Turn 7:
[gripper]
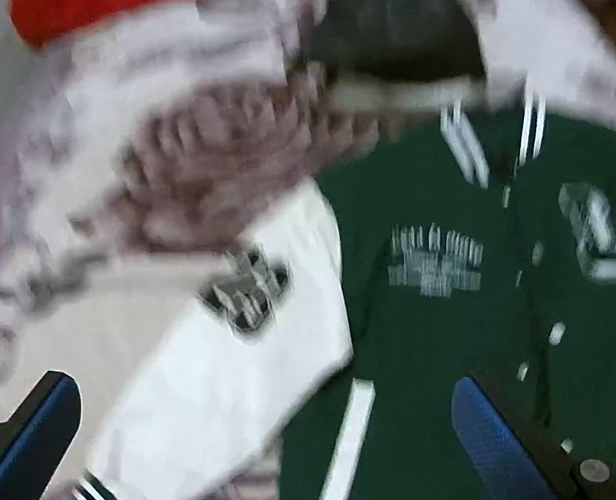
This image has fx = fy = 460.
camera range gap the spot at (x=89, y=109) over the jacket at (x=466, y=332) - 368 mm
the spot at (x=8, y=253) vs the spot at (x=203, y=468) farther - the spot at (x=8, y=253)
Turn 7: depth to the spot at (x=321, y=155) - 661 mm
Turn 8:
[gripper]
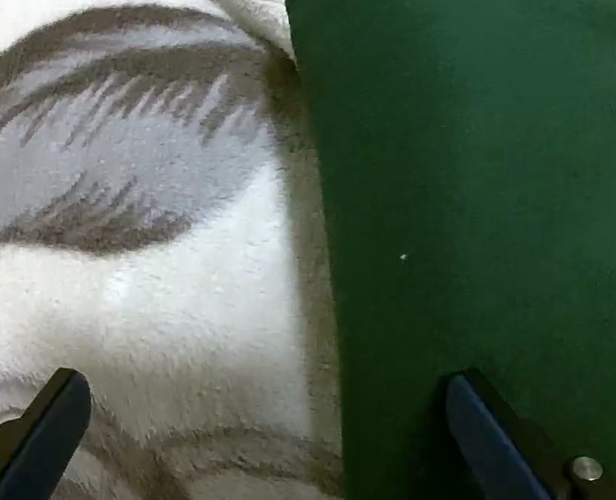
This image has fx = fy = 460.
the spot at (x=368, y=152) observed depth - 145 mm
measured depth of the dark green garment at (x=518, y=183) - 132 mm
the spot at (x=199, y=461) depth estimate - 164 mm
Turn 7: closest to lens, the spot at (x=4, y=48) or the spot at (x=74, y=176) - the spot at (x=74, y=176)
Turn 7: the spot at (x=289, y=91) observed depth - 738 mm
